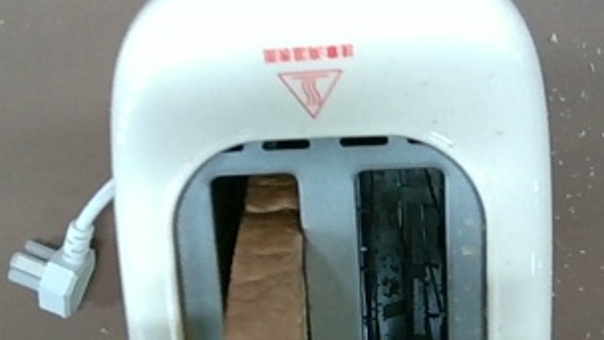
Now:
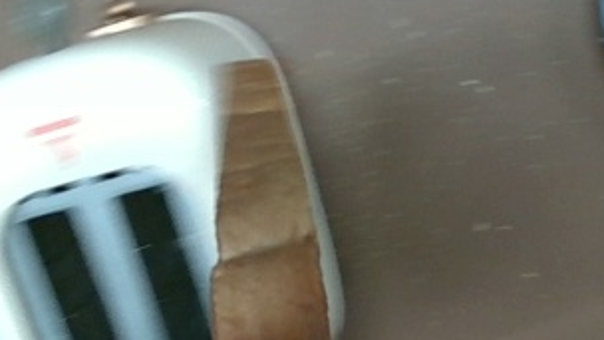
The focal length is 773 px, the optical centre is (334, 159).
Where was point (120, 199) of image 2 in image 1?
[366, 177]
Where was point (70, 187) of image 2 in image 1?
[304, 145]
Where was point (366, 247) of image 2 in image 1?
hidden
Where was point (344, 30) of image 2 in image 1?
[588, 14]
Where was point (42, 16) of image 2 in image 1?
out of view
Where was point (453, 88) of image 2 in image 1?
out of view
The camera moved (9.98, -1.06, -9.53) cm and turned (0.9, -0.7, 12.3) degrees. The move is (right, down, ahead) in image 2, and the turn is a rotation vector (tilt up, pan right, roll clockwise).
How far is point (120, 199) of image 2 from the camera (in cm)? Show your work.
Match in image 1: (366, 177)
Lens distortion: small
Without the rotation = (366, 177) rotated by (-0.9, 0.7, -12.3) degrees = (380, 181)
Shift in x = 380 - 120 = 260 px
Pixels from centre = 380 - 334 = 46 px
Depth = (focal length × move right - pixels from centre × move ahead) / shift = (773 × 9.98 - 46 × (-9.53)) / 260 = (7714.54 - (-438.38)) / 260 = 8152.92 / 260 = 31.4 cm
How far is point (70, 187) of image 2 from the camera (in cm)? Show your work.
Match in image 1: (304, 145)
Lens distortion: small
Without the rotation = (304, 145) rotated by (-0.9, 0.7, -12.3) degrees = (312, 163)
Shift in x = 312 - 70 = 242 px
Pixels from centre = 312 - 334 = -22 px
Depth = (focal length × move right - pixels from centre × move ahead) / shift = (773 × 9.98 - (-22) × (-9.53)) / 242 = (7714.54 - 209.66) / 242 = 7504.88 / 242 = 31.0 cm
